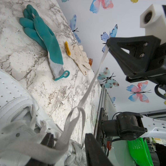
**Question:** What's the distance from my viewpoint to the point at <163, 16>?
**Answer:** 7.4 inches, roughly.

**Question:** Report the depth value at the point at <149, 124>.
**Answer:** It's 14.2 inches away.

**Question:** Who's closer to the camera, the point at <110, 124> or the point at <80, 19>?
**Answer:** The point at <110, 124> is closest.

